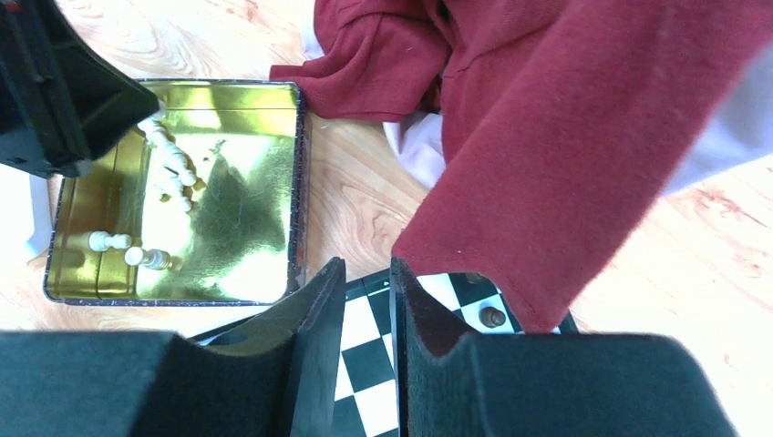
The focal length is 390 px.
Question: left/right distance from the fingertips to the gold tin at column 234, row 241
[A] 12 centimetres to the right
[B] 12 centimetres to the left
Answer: B

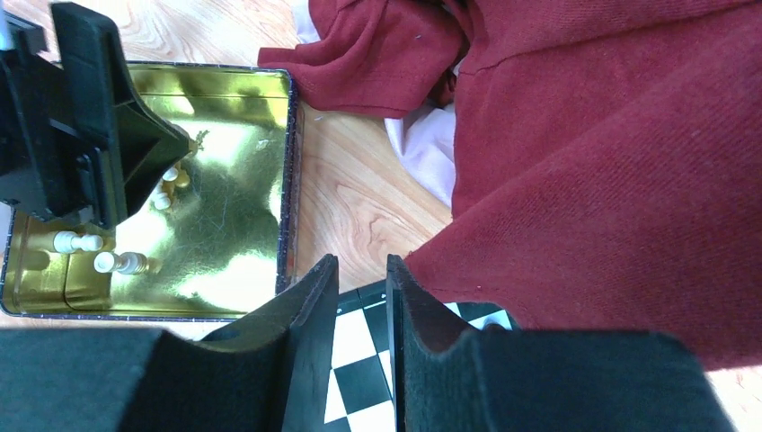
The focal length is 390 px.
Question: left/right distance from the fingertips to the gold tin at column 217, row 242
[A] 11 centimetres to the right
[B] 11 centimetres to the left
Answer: B

